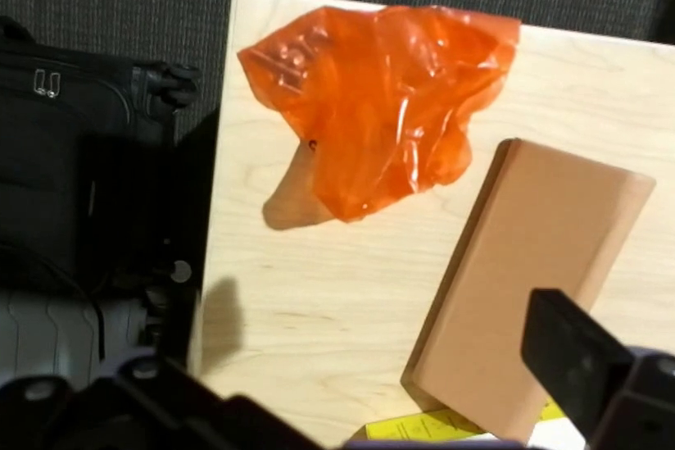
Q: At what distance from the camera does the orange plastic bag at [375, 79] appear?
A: ~0.304 m.
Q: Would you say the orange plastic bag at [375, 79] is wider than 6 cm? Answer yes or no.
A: Yes.
